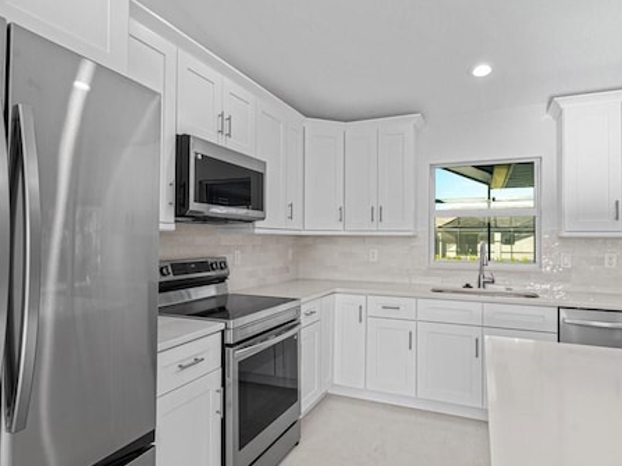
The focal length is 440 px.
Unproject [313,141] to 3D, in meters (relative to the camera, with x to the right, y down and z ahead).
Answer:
(0.02, -0.80, 3.80)

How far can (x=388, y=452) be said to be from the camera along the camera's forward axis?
2705 millimetres

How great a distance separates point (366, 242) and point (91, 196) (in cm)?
323

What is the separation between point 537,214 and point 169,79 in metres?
3.02

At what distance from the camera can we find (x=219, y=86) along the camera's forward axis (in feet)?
8.47

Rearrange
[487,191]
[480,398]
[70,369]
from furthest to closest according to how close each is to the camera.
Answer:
1. [487,191]
2. [480,398]
3. [70,369]

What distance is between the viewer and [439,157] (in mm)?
3898

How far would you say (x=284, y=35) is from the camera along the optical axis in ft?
7.79

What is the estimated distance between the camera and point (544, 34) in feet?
7.70

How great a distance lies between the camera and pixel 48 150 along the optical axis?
3.33 ft

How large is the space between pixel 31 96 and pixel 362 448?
2606mm

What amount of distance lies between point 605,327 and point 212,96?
9.25 ft

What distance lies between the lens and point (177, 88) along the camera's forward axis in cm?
224

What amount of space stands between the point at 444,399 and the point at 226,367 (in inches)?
75.3

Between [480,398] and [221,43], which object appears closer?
[221,43]

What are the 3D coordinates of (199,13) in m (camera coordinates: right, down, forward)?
(-0.55, -1.08, 2.13)

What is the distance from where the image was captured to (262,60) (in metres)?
2.69

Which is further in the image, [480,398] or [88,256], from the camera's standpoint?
[480,398]

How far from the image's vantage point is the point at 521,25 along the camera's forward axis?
88.9 inches

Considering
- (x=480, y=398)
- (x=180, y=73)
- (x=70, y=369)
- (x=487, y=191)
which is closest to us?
(x=70, y=369)

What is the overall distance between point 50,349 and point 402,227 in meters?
3.10

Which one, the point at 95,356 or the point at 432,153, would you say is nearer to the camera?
the point at 95,356

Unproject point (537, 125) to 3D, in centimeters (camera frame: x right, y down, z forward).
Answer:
(185, -88, 357)
